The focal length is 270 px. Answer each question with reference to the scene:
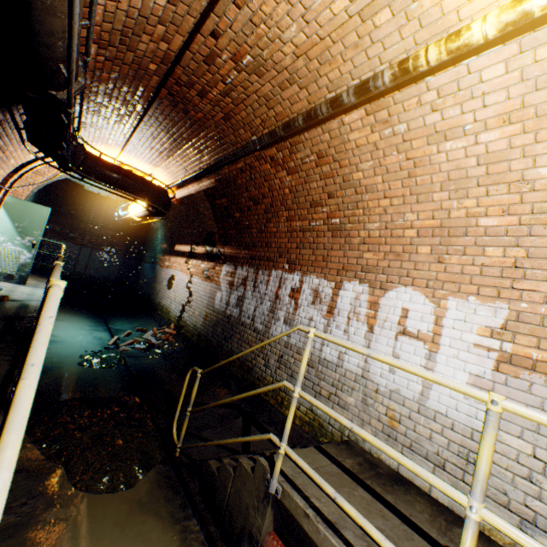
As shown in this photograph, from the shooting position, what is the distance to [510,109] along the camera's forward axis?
2.15 meters

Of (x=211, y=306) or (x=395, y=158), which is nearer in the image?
(x=395, y=158)

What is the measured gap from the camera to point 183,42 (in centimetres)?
300

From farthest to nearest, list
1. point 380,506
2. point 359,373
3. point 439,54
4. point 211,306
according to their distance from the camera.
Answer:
point 211,306
point 359,373
point 380,506
point 439,54

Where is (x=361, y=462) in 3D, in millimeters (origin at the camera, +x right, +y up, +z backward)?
(903, -1952, -2820)

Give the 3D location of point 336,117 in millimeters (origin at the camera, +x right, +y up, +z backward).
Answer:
(727, 1806, -3166)

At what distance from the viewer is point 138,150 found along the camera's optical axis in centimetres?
609

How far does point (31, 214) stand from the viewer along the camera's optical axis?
7035mm

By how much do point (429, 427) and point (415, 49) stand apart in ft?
11.3

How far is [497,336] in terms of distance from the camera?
2453 millimetres

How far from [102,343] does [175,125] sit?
19.4 feet

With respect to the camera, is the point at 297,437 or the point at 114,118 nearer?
the point at 297,437

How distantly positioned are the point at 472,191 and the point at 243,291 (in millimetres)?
4323

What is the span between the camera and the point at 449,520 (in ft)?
7.52

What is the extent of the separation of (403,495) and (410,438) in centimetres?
51

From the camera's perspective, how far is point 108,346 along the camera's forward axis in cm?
716

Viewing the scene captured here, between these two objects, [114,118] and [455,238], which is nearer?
[455,238]

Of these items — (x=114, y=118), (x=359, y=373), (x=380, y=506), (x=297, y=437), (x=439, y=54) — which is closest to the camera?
(x=439, y=54)

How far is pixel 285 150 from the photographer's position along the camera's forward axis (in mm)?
4043

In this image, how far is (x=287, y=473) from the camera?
2.33m

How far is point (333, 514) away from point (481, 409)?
1578 mm

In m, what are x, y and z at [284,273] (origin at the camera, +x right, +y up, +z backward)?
(0.19, -0.01, -4.92)

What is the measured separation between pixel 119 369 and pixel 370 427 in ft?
17.3
